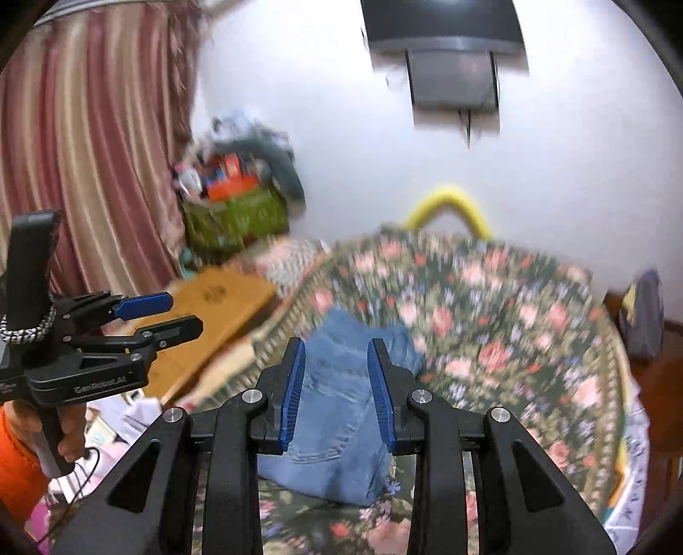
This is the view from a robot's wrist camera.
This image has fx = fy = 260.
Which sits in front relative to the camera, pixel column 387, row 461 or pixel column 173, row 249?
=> Pixel column 387, row 461.
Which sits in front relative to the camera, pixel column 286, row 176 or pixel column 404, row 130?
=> Pixel column 404, row 130.
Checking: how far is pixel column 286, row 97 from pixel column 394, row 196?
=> 2.9 feet.
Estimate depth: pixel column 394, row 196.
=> 4.4 feet.
